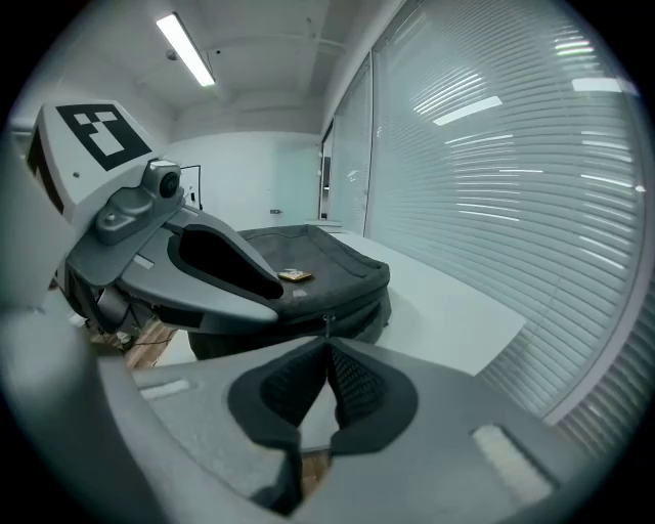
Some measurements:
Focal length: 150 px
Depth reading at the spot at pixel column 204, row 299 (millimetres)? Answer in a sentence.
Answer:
From the viewpoint of this photo, the spot at pixel column 204, row 299 is 73 millimetres away.
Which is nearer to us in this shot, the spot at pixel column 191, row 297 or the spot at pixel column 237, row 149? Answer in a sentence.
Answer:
Of the spot at pixel column 191, row 297 and the spot at pixel column 237, row 149, the lower depth value goes to the spot at pixel column 191, row 297.
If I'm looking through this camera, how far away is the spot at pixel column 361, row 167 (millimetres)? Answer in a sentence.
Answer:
The distance from the camera to the spot at pixel column 361, row 167 is 1005 millimetres.
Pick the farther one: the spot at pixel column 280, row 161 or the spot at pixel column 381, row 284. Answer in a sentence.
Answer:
Between the spot at pixel column 280, row 161 and the spot at pixel column 381, row 284, the greater distance from the camera belongs to the spot at pixel column 280, row 161.
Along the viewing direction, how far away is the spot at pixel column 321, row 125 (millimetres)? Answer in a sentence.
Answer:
The z-distance from the camera to the spot at pixel column 321, row 125 is 2431 millimetres.
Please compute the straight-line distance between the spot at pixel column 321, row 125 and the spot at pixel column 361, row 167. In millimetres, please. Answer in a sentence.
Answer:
The spot at pixel column 321, row 125 and the spot at pixel column 361, row 167 sit about 2472 millimetres from each other.
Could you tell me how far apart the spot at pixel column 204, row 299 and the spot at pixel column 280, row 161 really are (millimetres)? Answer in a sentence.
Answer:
The spot at pixel column 204, row 299 and the spot at pixel column 280, row 161 sit about 3206 millimetres from each other.
